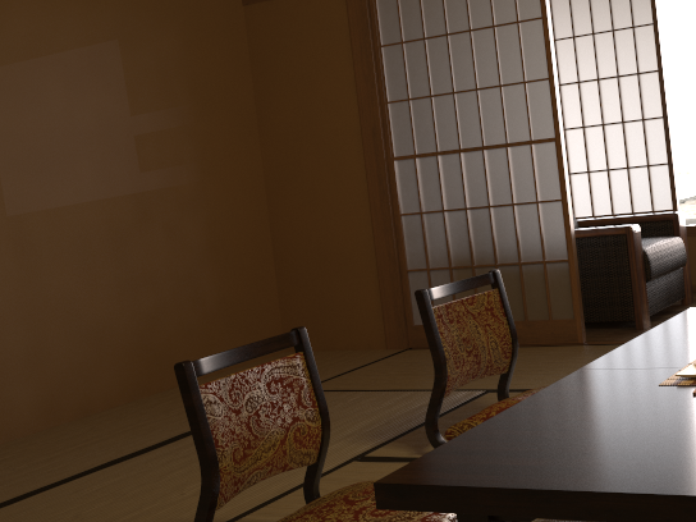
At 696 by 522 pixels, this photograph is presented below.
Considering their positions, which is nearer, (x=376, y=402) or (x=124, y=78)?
(x=376, y=402)

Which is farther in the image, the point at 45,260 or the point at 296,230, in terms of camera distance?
the point at 296,230

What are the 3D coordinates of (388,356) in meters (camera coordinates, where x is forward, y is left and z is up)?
(5.82, -0.21, -0.48)

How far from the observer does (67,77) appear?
5.27m

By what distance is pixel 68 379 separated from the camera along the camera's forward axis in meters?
5.19

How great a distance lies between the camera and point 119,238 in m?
5.48

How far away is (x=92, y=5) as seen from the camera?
5.41 m

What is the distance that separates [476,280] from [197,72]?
262 cm

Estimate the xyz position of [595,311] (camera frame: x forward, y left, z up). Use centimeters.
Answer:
(574, -127, -26)

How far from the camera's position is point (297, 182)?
6252 millimetres

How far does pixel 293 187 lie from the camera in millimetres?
6273

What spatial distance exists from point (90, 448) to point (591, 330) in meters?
2.58

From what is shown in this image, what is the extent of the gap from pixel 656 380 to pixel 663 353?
35 cm

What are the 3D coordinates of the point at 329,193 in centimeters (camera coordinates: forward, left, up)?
(614, 10, 36)

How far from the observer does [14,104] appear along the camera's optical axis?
5021mm

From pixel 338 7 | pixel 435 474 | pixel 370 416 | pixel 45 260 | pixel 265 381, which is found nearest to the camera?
pixel 435 474

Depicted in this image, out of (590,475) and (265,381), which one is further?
(265,381)

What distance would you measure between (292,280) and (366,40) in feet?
4.60

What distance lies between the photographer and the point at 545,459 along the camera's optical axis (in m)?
2.13

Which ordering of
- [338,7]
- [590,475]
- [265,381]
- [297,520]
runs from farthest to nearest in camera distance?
[338,7] > [265,381] > [297,520] > [590,475]

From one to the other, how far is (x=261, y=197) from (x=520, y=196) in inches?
129

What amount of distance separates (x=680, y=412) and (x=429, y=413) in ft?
4.61

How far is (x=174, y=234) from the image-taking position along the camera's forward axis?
5779 millimetres
